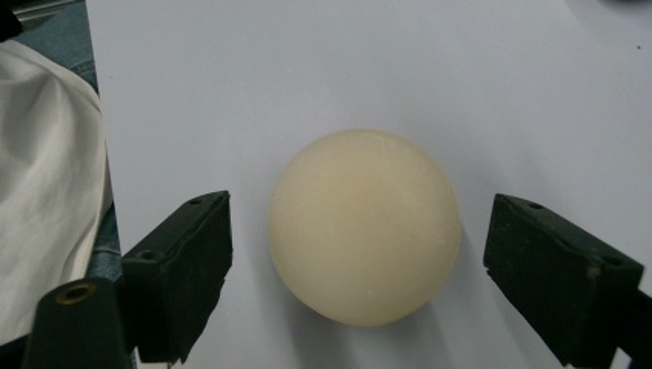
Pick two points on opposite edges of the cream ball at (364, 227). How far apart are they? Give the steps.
Actual size ≈ 6.7 cm
Opposite edges: (364, 129), (364, 325)
Apparent size = 325 − 129 = 196 px
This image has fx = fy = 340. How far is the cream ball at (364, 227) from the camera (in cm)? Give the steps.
Depth = focal length × actual size ÷ apparent size = 340 × 6.7 ÷ 196 = 11.6 cm
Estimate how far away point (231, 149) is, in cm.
15.4
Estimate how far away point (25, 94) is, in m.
0.24
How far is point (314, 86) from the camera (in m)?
0.16
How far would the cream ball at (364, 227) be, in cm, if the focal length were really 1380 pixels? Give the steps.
Depth = focal length × actual size ÷ apparent size = 1380 × 6.7 ÷ 196 = 47.2 cm
